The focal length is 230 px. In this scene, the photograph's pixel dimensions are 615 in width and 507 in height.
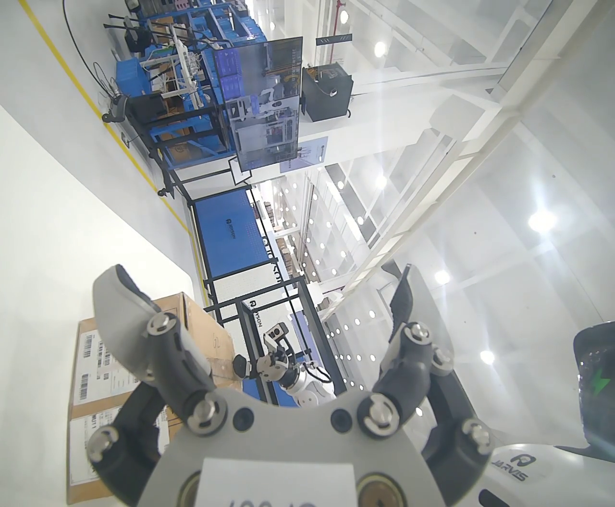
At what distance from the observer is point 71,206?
0.383m

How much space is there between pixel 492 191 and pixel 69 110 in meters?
7.443

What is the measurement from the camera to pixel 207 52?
293.6 cm

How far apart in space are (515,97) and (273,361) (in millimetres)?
6304

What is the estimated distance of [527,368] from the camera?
4084 mm

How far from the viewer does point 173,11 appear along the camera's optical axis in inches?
130.09

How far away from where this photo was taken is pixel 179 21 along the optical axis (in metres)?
3.622

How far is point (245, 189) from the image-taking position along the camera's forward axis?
409.3 cm

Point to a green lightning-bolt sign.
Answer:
(597,382)

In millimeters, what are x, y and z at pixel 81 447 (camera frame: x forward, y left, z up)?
(243, 252, -225)

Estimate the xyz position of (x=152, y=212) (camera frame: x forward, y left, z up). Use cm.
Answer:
(237.3, 148.9, 47.0)

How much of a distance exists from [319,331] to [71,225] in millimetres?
966

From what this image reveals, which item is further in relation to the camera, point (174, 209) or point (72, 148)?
point (174, 209)

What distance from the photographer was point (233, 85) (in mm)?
2140

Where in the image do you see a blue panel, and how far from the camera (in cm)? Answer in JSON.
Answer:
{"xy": [225, 239], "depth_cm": 373.1}

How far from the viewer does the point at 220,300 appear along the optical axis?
338.7 centimetres

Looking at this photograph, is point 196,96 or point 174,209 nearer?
point 196,96

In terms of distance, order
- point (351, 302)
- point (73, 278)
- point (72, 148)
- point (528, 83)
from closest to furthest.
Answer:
point (73, 278) → point (72, 148) → point (528, 83) → point (351, 302)

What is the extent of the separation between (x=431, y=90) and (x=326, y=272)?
191.23 inches
